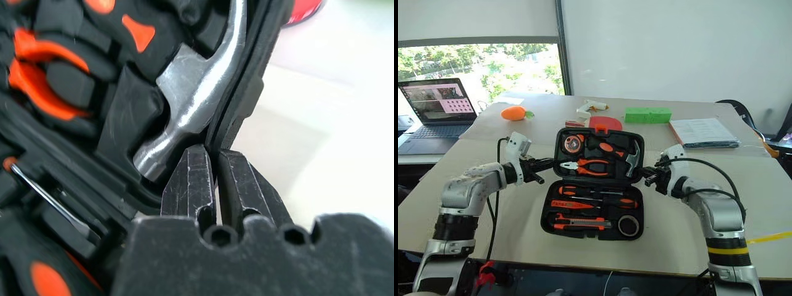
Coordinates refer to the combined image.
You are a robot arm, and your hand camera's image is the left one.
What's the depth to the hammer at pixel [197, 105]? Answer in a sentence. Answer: As far as I can tell, the hammer at pixel [197, 105] is 87 millimetres from the camera.
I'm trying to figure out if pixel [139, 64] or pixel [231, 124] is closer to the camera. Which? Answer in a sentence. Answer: Of the two, pixel [139, 64] and pixel [231, 124], the one nearest the camera is pixel [231, 124].
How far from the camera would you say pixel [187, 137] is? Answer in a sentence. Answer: In camera coordinates, pixel [187, 137] has a depth of 95 millimetres.
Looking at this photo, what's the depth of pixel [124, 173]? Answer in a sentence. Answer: Pixel [124, 173] appears at a camera distance of 110 millimetres.
